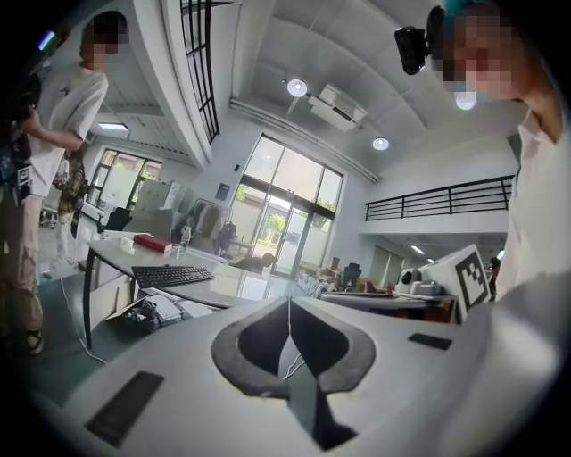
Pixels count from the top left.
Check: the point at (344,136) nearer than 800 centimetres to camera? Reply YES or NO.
YES

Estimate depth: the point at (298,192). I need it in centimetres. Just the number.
447.7

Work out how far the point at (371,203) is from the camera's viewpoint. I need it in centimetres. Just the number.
486.5

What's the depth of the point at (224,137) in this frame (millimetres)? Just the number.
3480

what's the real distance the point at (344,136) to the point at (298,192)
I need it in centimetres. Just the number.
292.9

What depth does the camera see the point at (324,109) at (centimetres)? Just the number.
314.6

